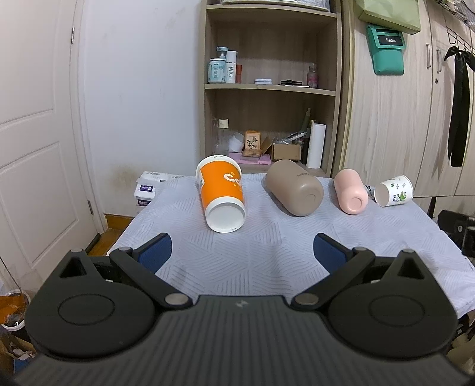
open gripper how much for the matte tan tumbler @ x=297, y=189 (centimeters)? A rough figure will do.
About 7 cm
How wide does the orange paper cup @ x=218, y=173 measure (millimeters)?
About 64 mm
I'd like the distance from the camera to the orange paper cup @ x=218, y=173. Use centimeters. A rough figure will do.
About 36 cm
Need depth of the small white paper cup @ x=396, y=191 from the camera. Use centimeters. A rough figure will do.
About 38 cm
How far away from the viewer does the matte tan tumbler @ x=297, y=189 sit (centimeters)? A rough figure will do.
About 34 cm
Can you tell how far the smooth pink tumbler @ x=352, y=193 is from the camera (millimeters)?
About 359 mm
